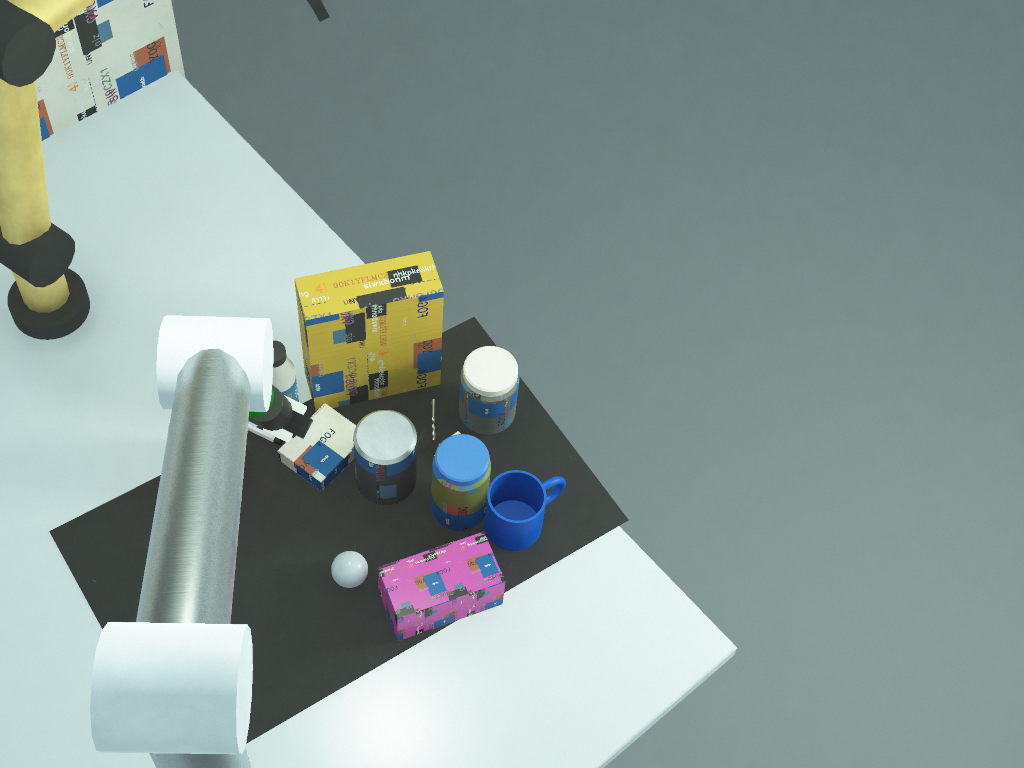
Please estimate how far the box at <321, 448> lies from the jar at <488, 390>.
(a) 0.02 m (b) 0.22 m (c) 0.11 m (d) 0.05 m
Answer: (b)
In this picture, how far from the camera is the box at <321, 448>?
(a) 1.11 m (b) 1.78 m
Answer: (b)
At what distance from the camera does the jar at <488, 390> appear?
(a) 1.74 m (b) 3.08 m (c) 0.99 m
Answer: (a)
Identify the one closer to the camera: the point at <935, 416> or the ball at <349, 569>.
(a) the point at <935, 416> (b) the ball at <349, 569>
Answer: (b)
How far does the point at <143, 671> lie from the point of view of this shot?
(a) 0.59 m (b) 0.96 m (c) 0.23 m (d) 0.37 m
Answer: (b)
How much distance separates the camera from the point at <403, 327>?
(a) 1.73 m (b) 0.96 m (c) 3.10 m
Answer: (a)
How far into the scene is the point at <738, 49>, counting from the camera?
(a) 3.07 m (b) 1.49 m (c) 0.72 m
Answer: (a)
